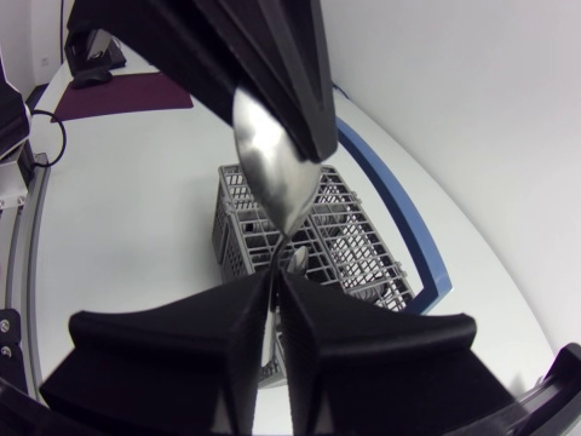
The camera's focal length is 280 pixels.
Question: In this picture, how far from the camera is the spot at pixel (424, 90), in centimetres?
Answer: It's 66.4cm away.

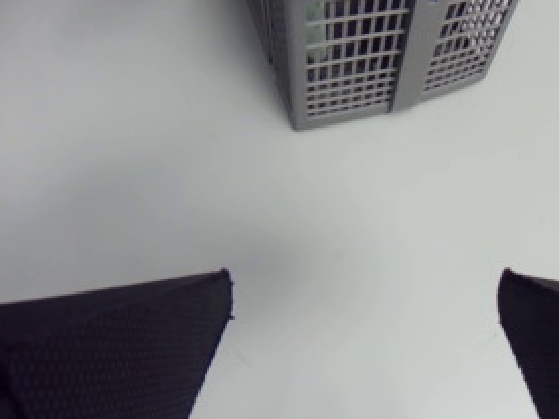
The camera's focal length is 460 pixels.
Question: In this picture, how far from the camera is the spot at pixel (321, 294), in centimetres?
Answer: It's 24.7cm away.

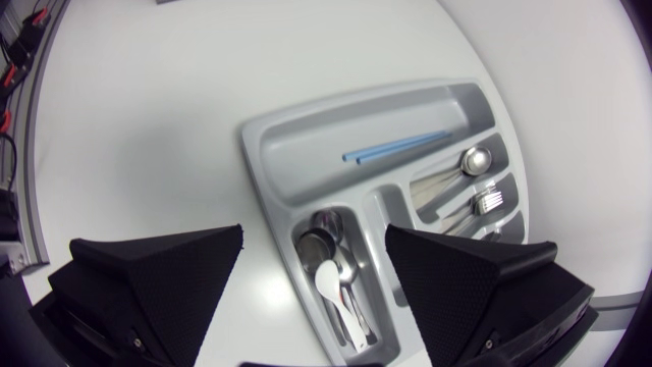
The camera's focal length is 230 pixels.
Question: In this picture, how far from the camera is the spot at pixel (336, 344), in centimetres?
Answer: It's 17.6cm away.

